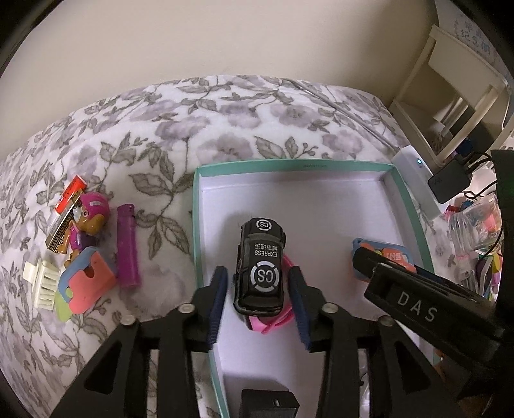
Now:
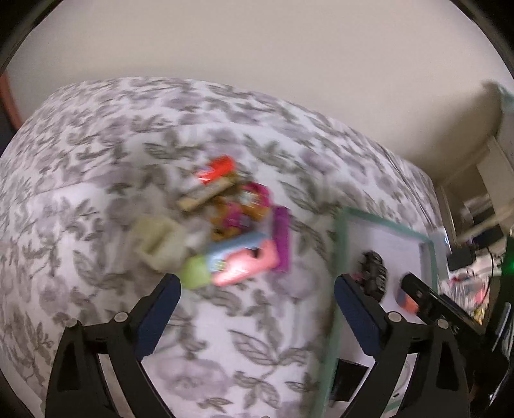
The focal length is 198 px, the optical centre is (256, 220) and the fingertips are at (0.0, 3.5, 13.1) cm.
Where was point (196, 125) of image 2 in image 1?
[64, 156]
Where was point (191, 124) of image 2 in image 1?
[62, 157]
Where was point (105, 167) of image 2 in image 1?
[18, 228]
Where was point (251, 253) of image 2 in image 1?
[85, 274]
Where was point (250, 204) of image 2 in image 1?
[80, 220]
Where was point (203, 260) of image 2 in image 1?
[59, 293]
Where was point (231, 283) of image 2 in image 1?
[87, 309]
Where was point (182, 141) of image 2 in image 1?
[56, 178]
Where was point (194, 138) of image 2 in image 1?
[62, 171]
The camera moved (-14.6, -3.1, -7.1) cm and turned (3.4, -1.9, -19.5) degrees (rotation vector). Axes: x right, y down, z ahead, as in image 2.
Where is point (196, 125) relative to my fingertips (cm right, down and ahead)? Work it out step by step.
In image 1: (64, 156)
Lens distortion: too large to triangulate
Depth by eye ≈ 26.6 cm
Right of the camera ≈ -9.1 cm
Down from the camera ≈ -14.5 cm
From the fingertips = (right, down, depth) - fingertips = (-9.1, -14.5, 26.6) - (0.0, 3.5, 13.1) = (-9.1, -18.0, 13.5) cm
Between the fingers? no
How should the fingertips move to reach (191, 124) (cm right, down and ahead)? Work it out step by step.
In image 1: (62, 157)
Lens distortion: too large to triangulate
Depth by eye ≈ 26.5 cm
Right of the camera ≈ -9.8 cm
Down from the camera ≈ -14.6 cm
From the fingertips = (right, down, depth) - fingertips = (-9.8, -14.6, 26.5) - (0.0, 3.5, 13.1) = (-9.8, -18.1, 13.4) cm
Between the fingers? no
